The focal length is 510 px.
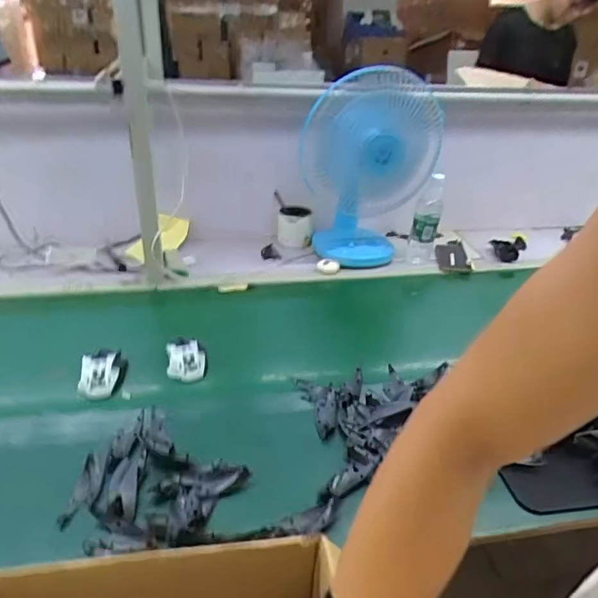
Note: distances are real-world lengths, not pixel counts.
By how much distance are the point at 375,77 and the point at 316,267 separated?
47.8 cm

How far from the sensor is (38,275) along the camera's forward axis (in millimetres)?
1144

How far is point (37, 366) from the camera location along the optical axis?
103.2cm

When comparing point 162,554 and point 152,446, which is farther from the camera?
point 152,446

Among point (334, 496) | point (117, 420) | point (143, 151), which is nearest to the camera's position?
point (334, 496)

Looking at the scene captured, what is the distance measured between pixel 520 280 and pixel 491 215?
0.284 metres

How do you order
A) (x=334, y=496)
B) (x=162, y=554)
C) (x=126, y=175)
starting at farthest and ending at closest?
(x=126, y=175) > (x=334, y=496) > (x=162, y=554)

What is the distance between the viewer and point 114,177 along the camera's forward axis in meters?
1.243

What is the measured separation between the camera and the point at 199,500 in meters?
0.648

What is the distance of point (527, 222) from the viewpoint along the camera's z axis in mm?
1677

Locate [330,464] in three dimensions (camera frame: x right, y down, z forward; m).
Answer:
(0.049, 0.262, 0.810)

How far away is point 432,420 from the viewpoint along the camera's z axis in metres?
0.339

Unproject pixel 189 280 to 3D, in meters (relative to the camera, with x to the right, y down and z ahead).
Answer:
(-0.246, -0.041, 1.151)

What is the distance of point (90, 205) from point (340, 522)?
1.063 m

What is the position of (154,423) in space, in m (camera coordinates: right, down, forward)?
(-0.216, 0.187, 0.766)

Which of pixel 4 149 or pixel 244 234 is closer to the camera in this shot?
pixel 4 149

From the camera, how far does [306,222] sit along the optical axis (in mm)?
1411

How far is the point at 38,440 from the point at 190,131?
0.785 m

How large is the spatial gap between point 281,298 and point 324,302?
10.7 cm

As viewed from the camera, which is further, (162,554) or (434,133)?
(434,133)

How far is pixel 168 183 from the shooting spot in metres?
1.267

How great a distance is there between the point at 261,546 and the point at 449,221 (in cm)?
122.4

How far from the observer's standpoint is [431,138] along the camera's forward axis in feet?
4.185
